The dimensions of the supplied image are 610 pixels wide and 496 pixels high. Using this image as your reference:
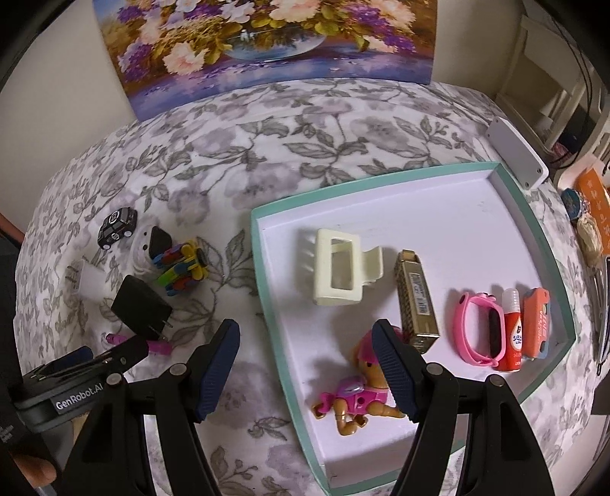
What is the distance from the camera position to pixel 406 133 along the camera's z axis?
0.801ft

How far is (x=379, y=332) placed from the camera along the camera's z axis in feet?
0.342

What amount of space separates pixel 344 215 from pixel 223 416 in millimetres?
201

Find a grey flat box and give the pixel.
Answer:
[516,155]

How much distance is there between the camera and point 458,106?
10.73 inches

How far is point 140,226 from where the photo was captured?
0.745ft

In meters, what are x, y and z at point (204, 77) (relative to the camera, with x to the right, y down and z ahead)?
(-0.174, -0.325, 0.290)

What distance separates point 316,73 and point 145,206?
1.116ft

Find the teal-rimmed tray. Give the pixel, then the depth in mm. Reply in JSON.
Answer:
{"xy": [267, 290], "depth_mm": 164}

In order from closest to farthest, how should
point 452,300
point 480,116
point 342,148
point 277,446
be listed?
point 277,446, point 452,300, point 342,148, point 480,116

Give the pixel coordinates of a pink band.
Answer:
(476, 327)

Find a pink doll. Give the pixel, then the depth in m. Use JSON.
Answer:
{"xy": [358, 396], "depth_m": 0.128}

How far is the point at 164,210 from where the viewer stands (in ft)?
0.757

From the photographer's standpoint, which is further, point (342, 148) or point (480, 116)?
point (480, 116)

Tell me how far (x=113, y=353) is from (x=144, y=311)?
6.0 cm

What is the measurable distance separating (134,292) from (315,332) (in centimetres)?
16.1

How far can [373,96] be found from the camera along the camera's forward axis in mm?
281

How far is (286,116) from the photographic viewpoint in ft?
0.888

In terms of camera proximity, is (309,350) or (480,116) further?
(480,116)

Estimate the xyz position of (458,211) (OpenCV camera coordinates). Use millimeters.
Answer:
(158, -52, 197)

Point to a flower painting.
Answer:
(267, 46)

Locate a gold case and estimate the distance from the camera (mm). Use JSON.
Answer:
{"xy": [418, 301], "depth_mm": 127}

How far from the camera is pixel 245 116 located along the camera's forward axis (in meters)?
0.279
